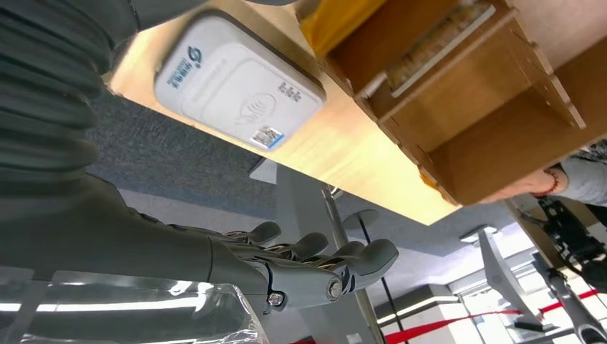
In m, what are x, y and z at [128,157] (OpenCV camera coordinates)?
(-0.790, -0.085, 1.388)

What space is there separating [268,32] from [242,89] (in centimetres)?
4.9

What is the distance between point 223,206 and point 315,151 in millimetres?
1637

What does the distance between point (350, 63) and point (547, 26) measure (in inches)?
5.61

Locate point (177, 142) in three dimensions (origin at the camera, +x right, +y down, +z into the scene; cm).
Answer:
(-55.9, -14.8, 137.5)

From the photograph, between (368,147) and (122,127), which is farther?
(122,127)

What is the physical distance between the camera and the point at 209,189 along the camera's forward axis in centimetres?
172.5

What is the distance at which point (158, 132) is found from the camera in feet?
4.287

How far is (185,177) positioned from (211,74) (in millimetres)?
1473

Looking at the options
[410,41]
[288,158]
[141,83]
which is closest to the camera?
[410,41]

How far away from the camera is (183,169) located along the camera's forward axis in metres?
1.539

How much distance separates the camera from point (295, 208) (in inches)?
52.51

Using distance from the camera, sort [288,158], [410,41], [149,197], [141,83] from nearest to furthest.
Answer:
[410,41], [141,83], [288,158], [149,197]

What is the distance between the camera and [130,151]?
4.473 feet

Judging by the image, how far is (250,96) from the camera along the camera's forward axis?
0.814 feet

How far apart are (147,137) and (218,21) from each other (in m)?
1.270

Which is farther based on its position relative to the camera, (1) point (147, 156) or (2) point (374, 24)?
(1) point (147, 156)

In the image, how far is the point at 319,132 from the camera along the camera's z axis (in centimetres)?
35.1

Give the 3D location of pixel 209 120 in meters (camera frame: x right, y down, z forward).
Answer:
(-0.078, -0.046, 0.257)

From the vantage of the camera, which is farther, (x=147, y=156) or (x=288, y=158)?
(x=147, y=156)

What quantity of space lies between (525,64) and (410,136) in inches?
3.78

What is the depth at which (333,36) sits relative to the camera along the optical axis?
0.628 ft

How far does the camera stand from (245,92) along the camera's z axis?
24.4 centimetres
